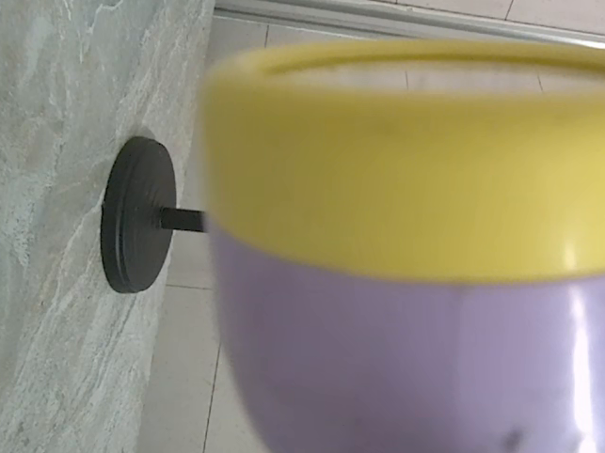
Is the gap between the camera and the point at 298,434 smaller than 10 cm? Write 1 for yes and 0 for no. 1
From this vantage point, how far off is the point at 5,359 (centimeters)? 38.0 cm
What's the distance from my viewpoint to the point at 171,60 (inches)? 22.5 in
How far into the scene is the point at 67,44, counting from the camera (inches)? 15.7 in
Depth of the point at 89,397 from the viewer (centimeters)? 49.0 cm
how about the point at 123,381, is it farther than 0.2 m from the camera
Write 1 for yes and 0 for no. 1
